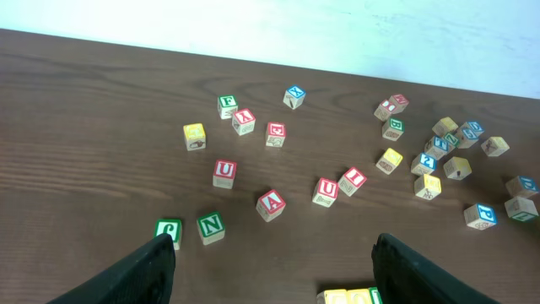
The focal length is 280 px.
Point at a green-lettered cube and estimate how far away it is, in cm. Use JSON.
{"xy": [228, 105], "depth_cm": 49.0}
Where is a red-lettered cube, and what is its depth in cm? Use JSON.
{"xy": [271, 203], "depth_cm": 39.3}
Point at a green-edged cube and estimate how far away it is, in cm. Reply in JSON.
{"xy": [211, 225], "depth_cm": 35.9}
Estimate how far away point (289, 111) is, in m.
0.55
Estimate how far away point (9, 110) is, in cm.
44.0
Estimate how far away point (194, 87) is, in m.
0.55
